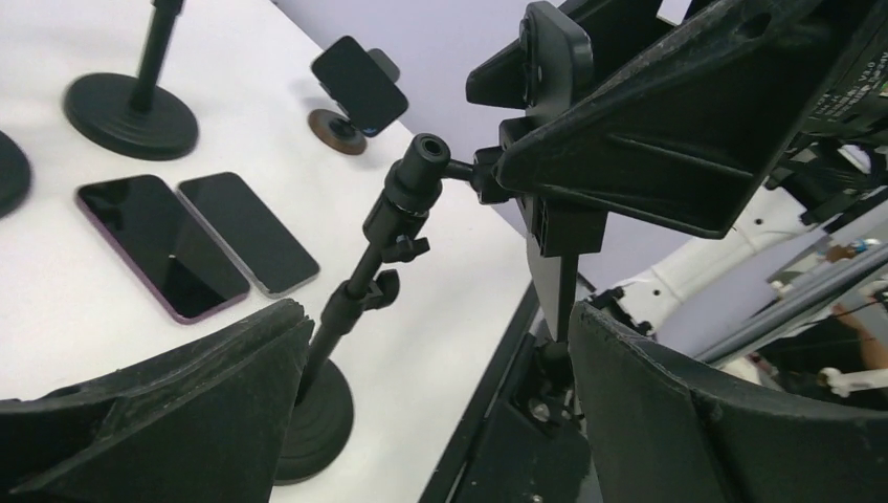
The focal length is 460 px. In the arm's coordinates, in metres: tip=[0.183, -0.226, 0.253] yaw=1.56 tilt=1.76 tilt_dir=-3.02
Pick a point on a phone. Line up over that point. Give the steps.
Phone: pixel (548, 73)
Spot straight below the gripper: below the image
Error right in the image: about 0.001 m
Error up in the image: about 0.068 m
Image right, in the arm's axes = (cos(yaw), sin(yaw)) = (cos(1.56), sin(1.56)) = (0.011, 1.000)
Image up, in the arm's axes = (-sin(yaw), cos(yaw)) = (-1.000, 0.011)
Move = error right * image right + error up * image up = 0.001 * (0.011, 1.000) + 0.068 * (-1.000, 0.011) = (-0.068, 0.002) m
Goal = tip + move = (0.183, -0.226) + (-0.068, 0.002) = (0.115, -0.224) m
Distance to move = sqrt((-0.068)^2 + 0.002^2) = 0.068 m
Lined up already (within 0.02 m)? 0.068 >= 0.02, so no
